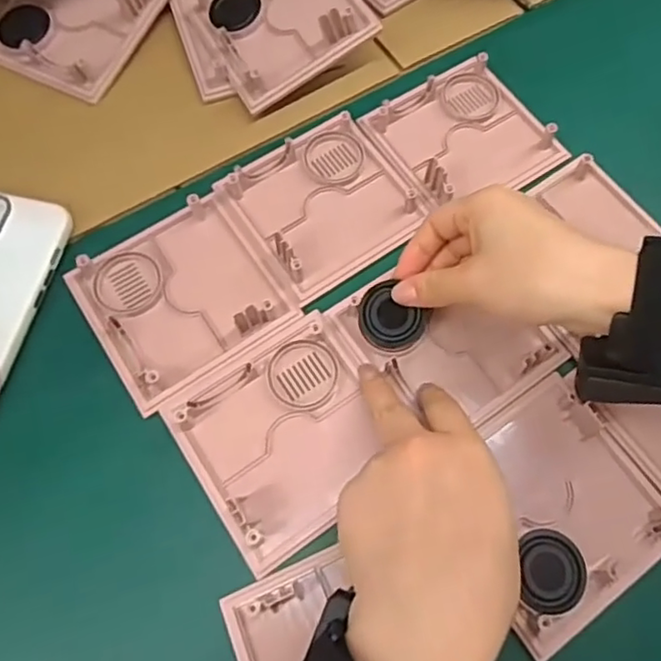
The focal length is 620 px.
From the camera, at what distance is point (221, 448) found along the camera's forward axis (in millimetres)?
355

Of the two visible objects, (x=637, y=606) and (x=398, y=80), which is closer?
(x=637, y=606)

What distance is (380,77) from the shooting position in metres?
0.44

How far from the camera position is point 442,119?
42.7 cm

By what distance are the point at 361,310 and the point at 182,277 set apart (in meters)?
0.12

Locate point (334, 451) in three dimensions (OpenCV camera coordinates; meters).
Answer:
(0.004, 0.066, 0.357)

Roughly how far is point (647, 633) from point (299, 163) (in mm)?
344

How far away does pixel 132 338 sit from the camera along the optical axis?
376 mm

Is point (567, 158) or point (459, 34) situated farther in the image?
point (459, 34)

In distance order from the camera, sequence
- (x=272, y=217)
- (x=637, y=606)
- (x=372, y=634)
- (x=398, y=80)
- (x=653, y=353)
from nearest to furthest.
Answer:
(x=372, y=634)
(x=653, y=353)
(x=637, y=606)
(x=272, y=217)
(x=398, y=80)

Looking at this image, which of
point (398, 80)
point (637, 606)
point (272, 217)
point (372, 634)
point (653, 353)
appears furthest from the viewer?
point (398, 80)

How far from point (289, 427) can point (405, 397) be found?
2.66 inches

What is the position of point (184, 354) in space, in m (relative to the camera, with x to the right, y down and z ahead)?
(-0.084, 0.012, 0.374)

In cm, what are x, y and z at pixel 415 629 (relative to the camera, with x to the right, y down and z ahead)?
(3.1, 10.5, 22.9)

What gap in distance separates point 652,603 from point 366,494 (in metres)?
0.19

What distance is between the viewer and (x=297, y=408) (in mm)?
362

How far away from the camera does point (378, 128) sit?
425 mm

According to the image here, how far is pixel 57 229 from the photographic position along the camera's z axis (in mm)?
397

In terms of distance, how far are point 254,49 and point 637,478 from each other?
1.210 feet

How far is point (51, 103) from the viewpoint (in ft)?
1.46

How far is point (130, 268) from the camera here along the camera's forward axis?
396 mm

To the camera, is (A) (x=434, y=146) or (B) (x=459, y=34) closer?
(A) (x=434, y=146)

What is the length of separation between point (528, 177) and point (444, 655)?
0.997 feet
